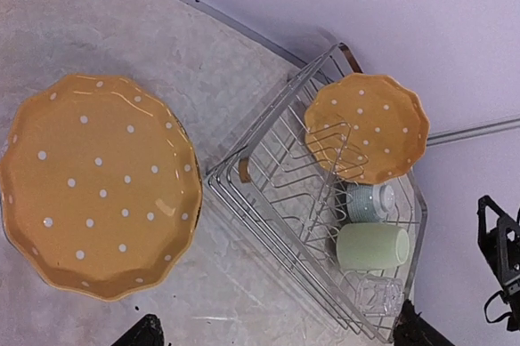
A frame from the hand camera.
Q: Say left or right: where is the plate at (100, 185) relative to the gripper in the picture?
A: left
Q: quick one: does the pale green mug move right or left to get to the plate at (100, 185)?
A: left
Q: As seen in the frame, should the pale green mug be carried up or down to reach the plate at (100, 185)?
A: up
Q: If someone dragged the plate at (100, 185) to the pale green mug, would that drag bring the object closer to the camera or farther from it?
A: farther
